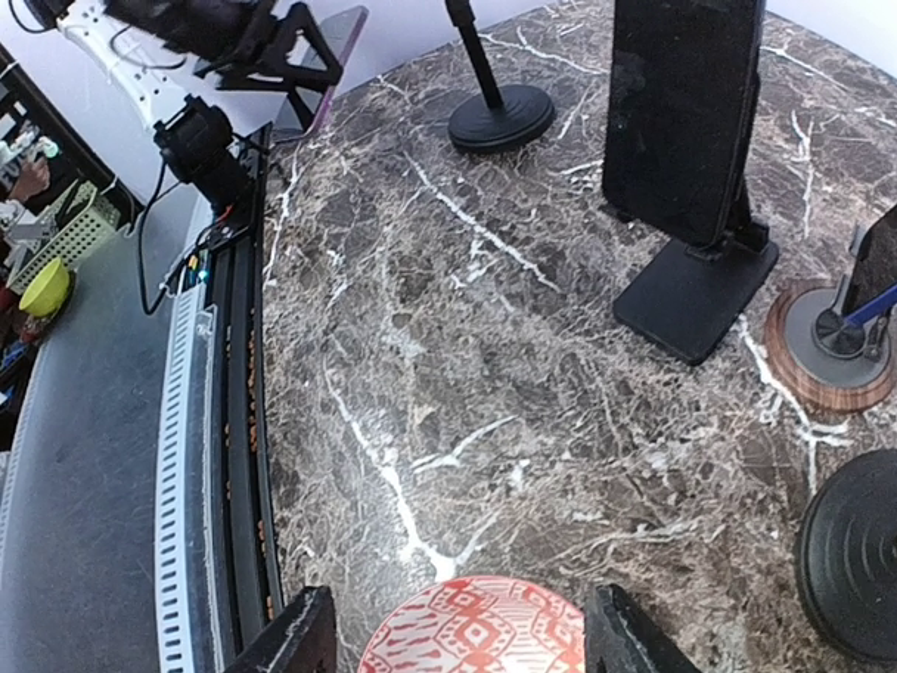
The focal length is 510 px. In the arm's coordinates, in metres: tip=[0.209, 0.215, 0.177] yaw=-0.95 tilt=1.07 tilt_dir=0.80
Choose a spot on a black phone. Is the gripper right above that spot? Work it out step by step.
Black phone: pixel (683, 80)
Spot straight below the gripper: (558, 634)
Offset right in the picture: about 0.100 m
Offset up in the picture: about 0.189 m
Picture right, in the arm's axes = (cos(yaw), sin(yaw)) = (cos(-0.95), sin(-0.95)) = (0.582, -0.813)
Picture up, in the arm's axes = (-sin(yaw), cos(yaw)) = (0.813, 0.582)
Move = offset right * picture right + offset up * picture up = 0.100 * (0.582, -0.813) + 0.189 * (0.813, 0.582) = (0.212, 0.029) m
New position = tip + move = (0.209, 0.215) + (0.212, 0.029) = (0.421, 0.244) m
Length of the move = sqrt(0.212^2 + 0.029^2) = 0.214 m
Lined up (within 0.02 m)? 0.214 >= 0.02, so no
